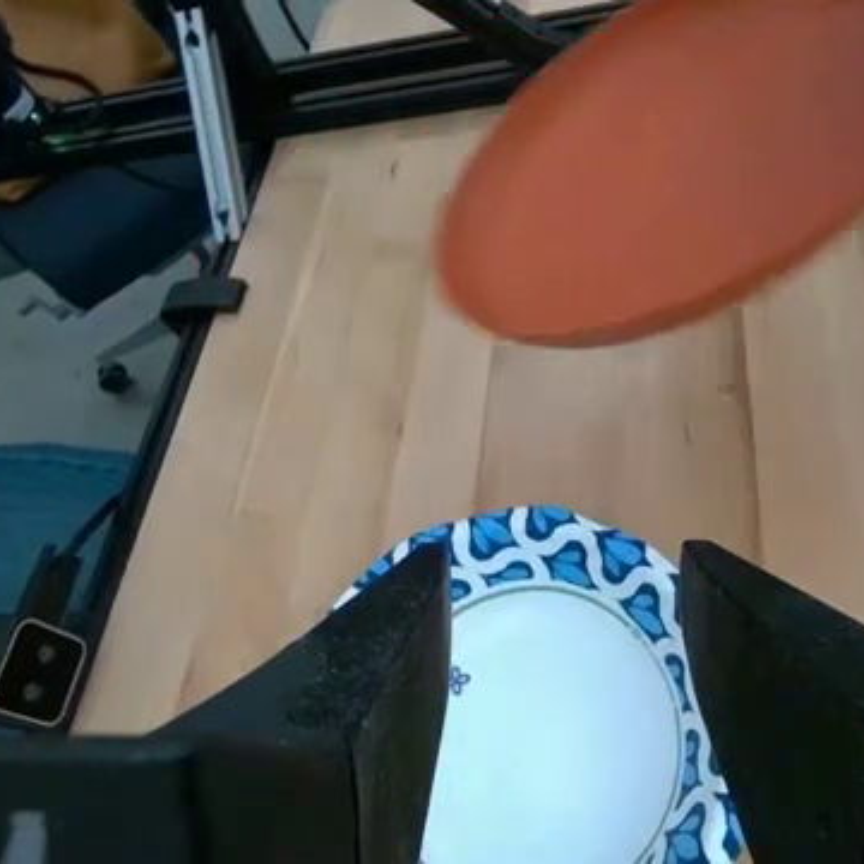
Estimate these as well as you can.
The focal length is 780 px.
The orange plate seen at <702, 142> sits 8.5 inches from the gripper's fingertips.
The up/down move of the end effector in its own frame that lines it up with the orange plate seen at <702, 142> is 2.2 inches up.
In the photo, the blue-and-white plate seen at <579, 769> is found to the right of the gripper.
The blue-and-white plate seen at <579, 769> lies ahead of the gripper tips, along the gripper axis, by 6.0 inches.
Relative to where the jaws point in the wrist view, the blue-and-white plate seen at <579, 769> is 7.1 inches down.
